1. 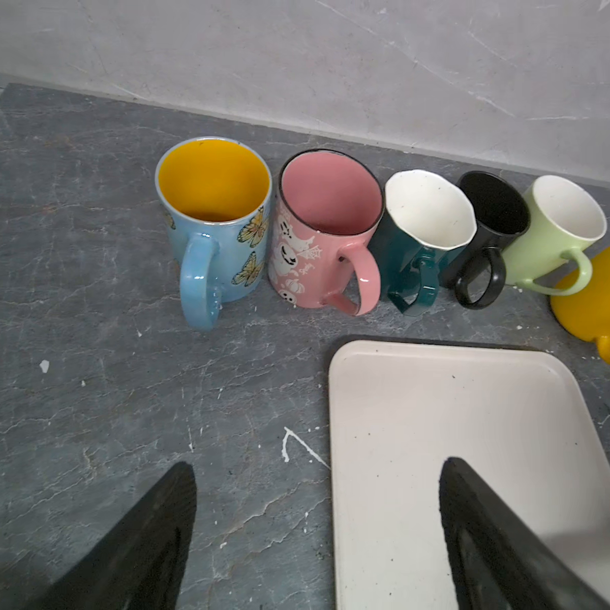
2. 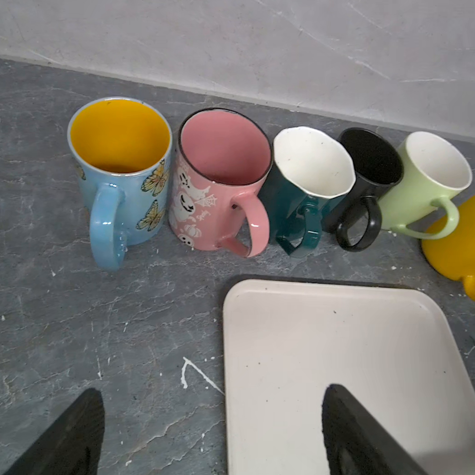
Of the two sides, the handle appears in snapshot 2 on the left.
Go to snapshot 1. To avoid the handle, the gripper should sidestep right.
